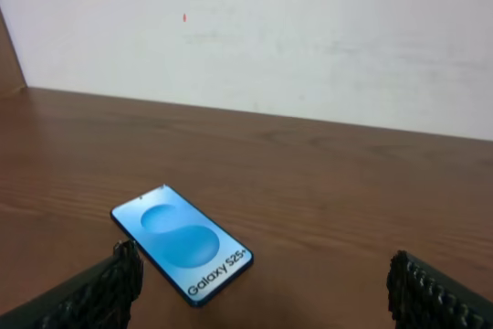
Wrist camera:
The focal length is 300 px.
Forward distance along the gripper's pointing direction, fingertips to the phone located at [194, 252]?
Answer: 0.151 meters
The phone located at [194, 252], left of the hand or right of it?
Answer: left
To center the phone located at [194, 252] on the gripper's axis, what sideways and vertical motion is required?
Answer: left 0.068 meters; down 0.132 meters
